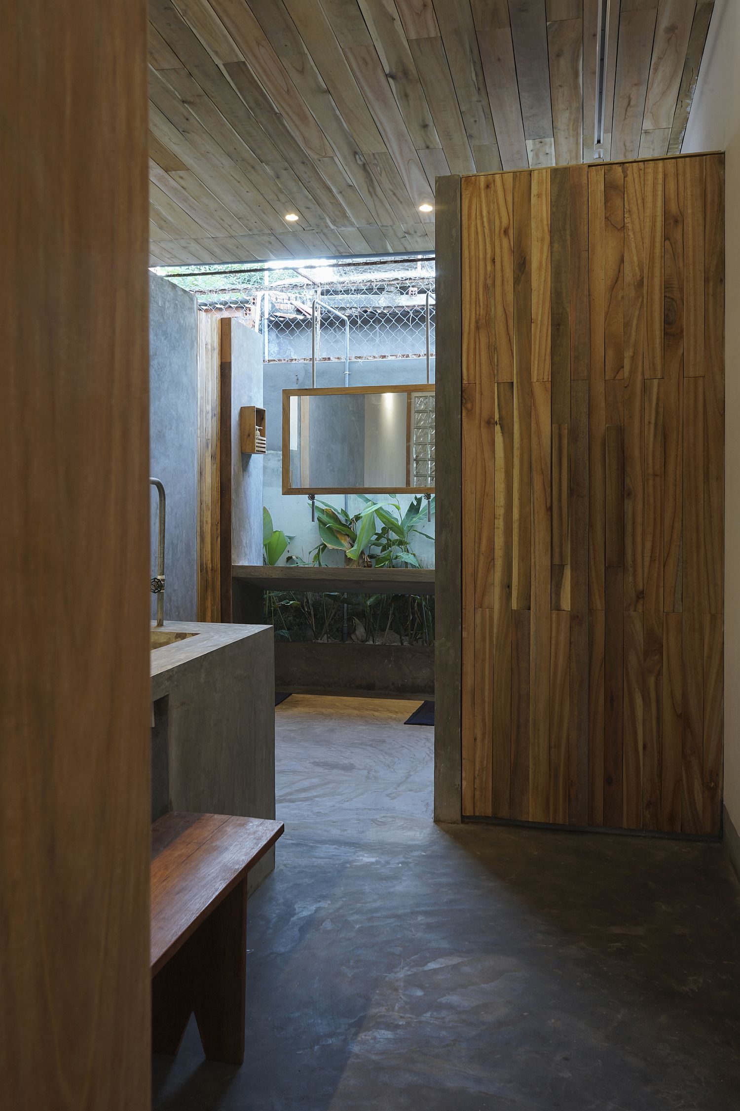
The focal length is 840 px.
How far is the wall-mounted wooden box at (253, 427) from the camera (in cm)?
557.0
